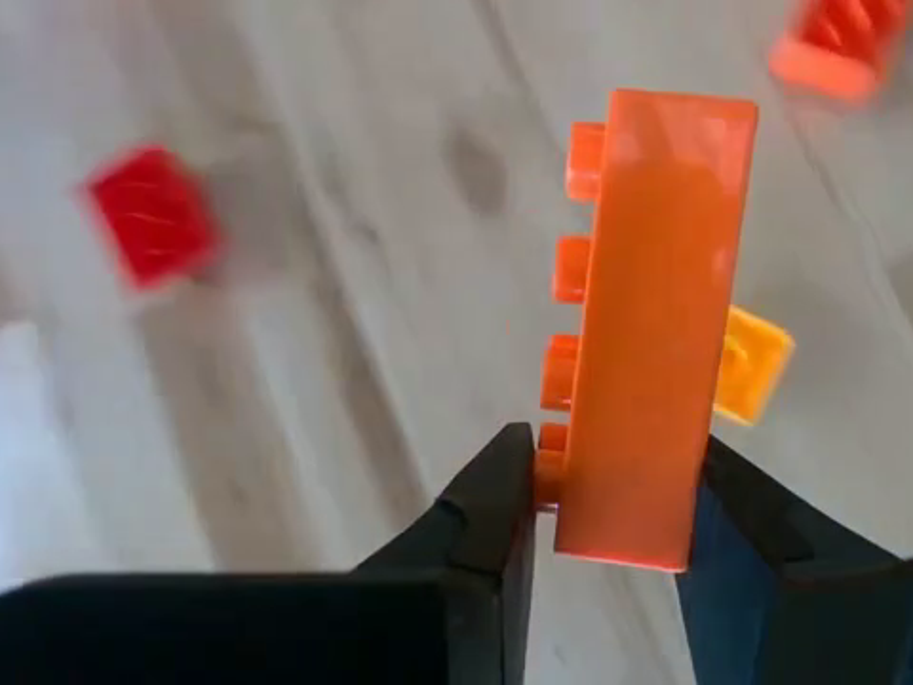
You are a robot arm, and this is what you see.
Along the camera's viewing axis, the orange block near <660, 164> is 3.3 inches out.
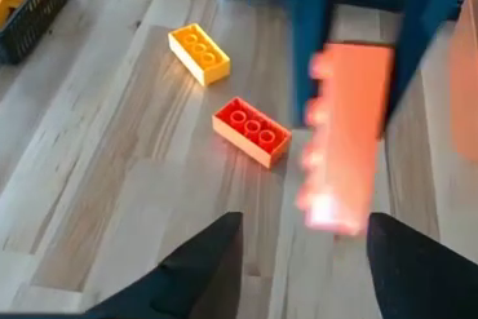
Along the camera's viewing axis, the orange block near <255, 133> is 14.4 inches out.
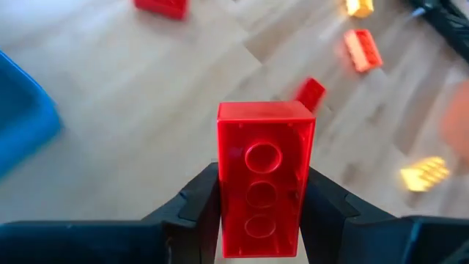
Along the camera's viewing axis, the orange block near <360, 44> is 14.9 inches out.
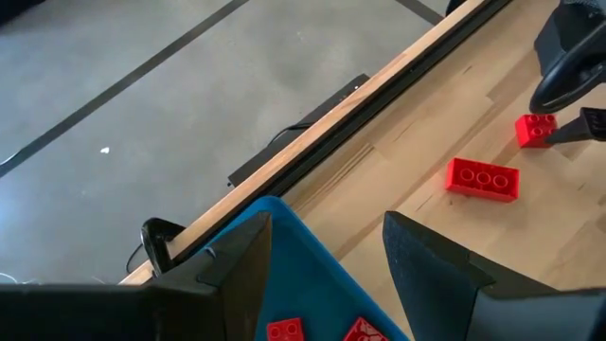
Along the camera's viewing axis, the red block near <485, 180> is 12.4 inches out.
